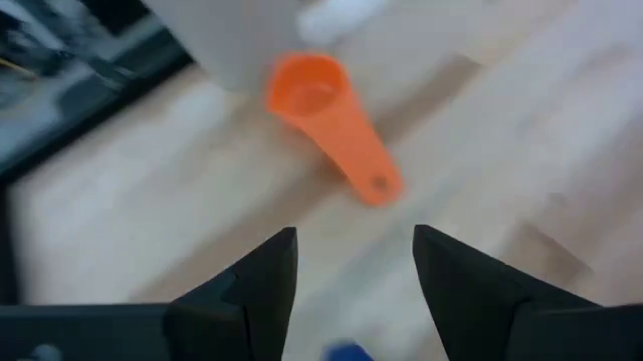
1. How far to go forward till I'm level with the orange cup at (x=332, y=119)? No need to be exact.
12 cm
2. What move in the plane normal to the approach direction makes the tool tip face the orange cup at (x=332, y=119) head-on? No need to be exact.
left: 1 cm / up: 2 cm
